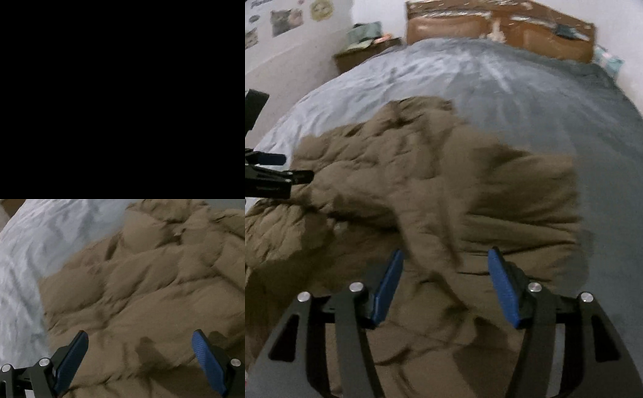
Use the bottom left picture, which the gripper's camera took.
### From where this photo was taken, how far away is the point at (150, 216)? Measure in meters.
Along the camera's viewing axis, the point at (150, 216) is 0.226 m out.

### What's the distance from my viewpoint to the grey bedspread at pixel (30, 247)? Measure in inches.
In camera coordinates, the grey bedspread at pixel (30, 247) has a depth of 12.5 in.

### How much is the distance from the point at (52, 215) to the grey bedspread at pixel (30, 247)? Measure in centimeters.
The real-world distance between the point at (52, 215) and the grey bedspread at pixel (30, 247) is approximately 17.9 cm.

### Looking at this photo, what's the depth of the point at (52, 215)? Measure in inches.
From the viewpoint of this photo, the point at (52, 215) is 16.2 in away.

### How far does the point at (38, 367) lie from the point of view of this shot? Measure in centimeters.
The z-distance from the camera to the point at (38, 367) is 6.9 cm.

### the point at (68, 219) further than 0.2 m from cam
Yes.

